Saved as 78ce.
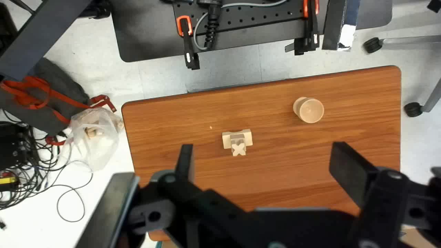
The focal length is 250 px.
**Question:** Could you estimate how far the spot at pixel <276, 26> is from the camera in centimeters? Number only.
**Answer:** 54.2

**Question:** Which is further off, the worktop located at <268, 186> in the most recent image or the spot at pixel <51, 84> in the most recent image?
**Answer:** spot at pixel <51, 84> in the most recent image

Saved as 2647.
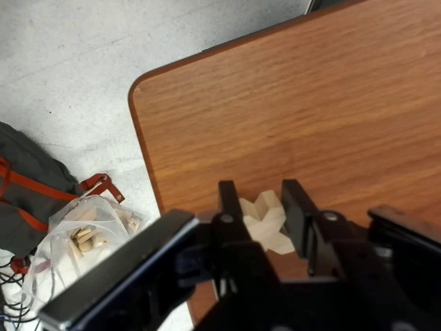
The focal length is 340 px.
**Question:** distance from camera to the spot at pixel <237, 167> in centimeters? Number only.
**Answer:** 18.9

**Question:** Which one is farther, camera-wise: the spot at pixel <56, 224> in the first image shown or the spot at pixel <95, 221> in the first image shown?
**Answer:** spot at pixel <56, 224> in the first image shown

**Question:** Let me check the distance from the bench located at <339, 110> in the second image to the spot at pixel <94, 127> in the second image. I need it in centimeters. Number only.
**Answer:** 89.4

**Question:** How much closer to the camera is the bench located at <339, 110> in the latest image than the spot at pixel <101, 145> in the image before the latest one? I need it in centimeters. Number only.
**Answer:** 105.2

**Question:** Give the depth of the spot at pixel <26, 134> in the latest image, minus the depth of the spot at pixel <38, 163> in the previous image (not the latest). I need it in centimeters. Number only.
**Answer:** -39.0

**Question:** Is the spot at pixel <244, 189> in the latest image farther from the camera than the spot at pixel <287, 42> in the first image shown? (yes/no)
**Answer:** No

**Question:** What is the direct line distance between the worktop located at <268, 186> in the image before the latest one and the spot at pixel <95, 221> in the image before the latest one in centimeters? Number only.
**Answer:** 52.4

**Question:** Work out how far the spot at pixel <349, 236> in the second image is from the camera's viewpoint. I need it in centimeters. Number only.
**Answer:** 11.8

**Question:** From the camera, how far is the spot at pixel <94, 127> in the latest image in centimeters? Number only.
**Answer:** 96.4

